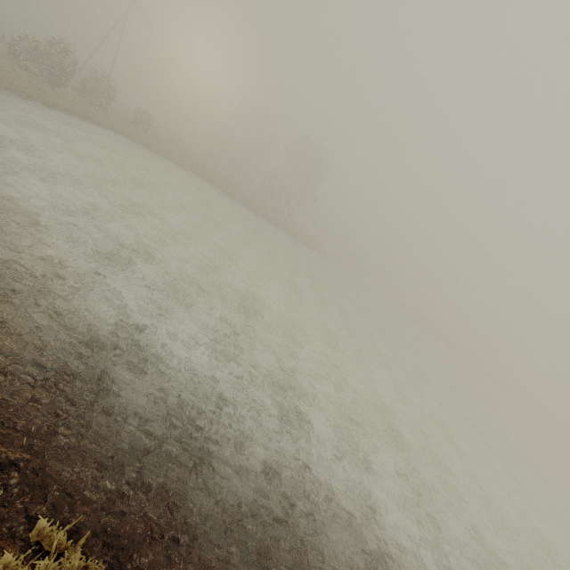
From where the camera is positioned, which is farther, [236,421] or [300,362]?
[300,362]

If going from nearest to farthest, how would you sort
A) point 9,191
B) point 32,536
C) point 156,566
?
1. point 32,536
2. point 156,566
3. point 9,191

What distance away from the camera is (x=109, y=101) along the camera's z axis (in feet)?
94.7

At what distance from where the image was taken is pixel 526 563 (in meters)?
9.15

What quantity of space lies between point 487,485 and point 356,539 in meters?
10.6

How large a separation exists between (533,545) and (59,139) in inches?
1094

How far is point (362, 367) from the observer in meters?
15.3

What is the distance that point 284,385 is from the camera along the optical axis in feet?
29.6

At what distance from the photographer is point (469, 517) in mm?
9289

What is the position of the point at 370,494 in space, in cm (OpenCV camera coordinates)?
(214, 528, 718)

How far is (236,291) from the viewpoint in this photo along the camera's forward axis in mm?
13055

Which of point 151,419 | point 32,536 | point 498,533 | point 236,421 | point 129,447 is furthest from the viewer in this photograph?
point 498,533

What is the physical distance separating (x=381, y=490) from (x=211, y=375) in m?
5.48

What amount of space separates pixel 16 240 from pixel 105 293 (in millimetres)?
2357

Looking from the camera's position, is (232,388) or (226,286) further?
(226,286)

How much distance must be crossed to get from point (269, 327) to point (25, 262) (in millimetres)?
7989

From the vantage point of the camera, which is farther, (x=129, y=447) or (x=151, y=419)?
(x=151, y=419)

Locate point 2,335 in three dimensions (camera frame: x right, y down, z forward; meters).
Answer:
(-4.78, 0.85, 4.82)

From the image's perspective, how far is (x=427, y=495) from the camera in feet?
29.0
